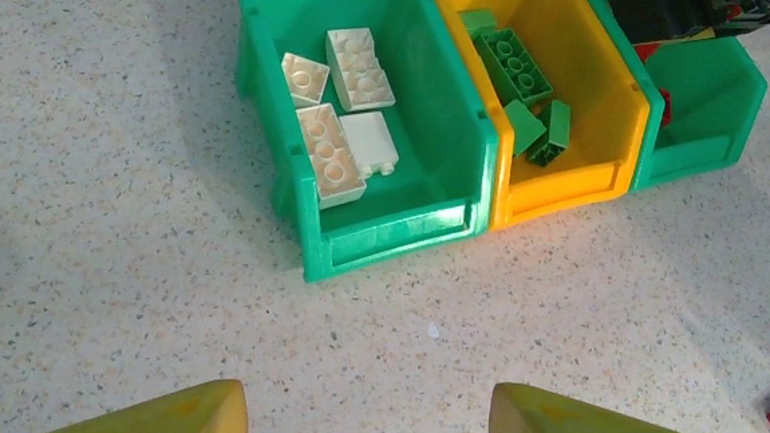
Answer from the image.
Q1. How much further along its pointing direction must the tool tip go to reach the level of the orange-yellow tray at (561,185)? Round it. Write numbers in words.
A1. Ten inches

Q2. The orange-yellow tray at (561,185) right of the gripper?
A2. Yes

